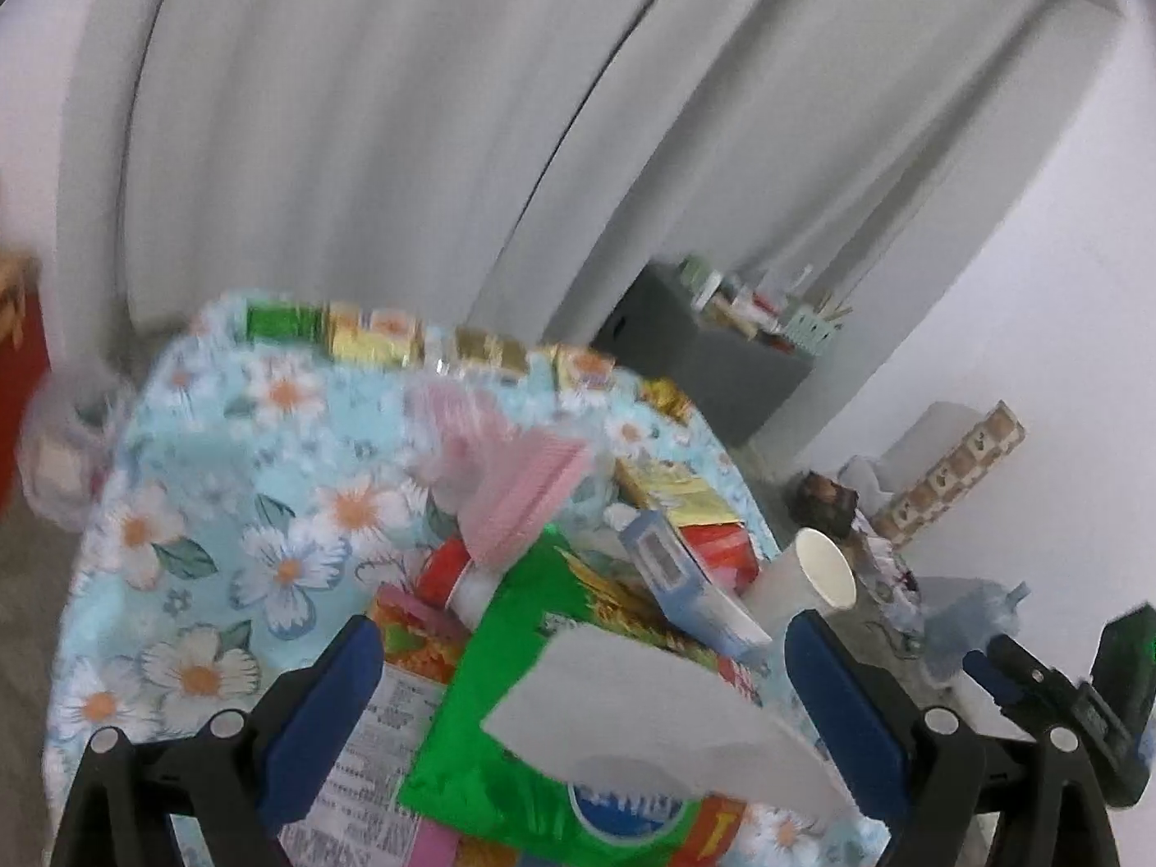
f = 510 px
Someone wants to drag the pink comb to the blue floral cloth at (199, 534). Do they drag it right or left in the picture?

Left

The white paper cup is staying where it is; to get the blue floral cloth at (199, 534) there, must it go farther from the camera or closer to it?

Farther

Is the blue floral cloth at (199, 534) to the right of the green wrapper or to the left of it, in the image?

Left

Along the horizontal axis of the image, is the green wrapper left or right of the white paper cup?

Left

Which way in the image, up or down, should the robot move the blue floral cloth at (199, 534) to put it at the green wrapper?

Down

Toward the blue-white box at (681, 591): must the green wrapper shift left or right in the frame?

Right

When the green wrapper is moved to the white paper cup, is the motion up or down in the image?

Up

